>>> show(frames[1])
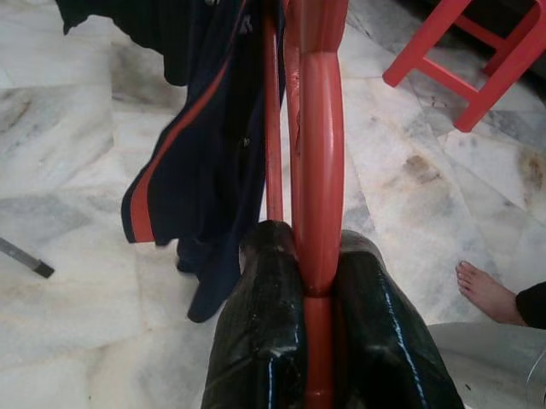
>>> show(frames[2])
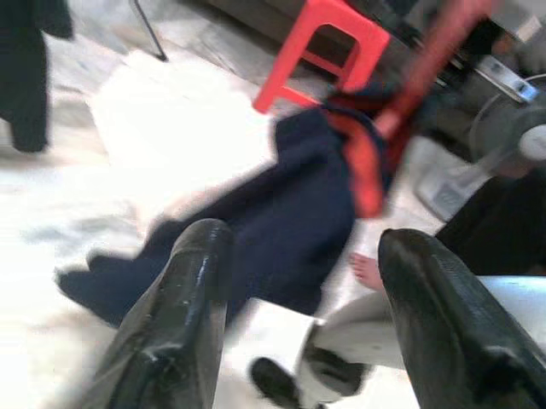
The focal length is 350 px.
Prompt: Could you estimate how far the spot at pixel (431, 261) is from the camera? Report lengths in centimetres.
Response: about 7.6 centimetres

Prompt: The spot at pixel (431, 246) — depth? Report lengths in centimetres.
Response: about 8.2 centimetres

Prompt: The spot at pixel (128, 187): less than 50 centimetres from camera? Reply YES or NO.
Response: NO

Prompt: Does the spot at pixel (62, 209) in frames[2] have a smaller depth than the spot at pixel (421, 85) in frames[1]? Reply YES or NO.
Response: YES

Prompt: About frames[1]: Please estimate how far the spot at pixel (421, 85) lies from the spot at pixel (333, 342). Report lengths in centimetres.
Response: about 129.7 centimetres

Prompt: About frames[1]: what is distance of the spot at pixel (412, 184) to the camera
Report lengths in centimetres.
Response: about 100.1 centimetres

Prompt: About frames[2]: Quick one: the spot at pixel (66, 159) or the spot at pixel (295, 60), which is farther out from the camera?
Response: the spot at pixel (295, 60)

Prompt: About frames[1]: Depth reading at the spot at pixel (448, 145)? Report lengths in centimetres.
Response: about 108.8 centimetres

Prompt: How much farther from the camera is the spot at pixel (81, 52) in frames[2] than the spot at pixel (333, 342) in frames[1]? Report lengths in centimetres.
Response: 104.7 centimetres

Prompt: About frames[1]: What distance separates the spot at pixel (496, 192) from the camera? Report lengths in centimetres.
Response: about 104.9 centimetres

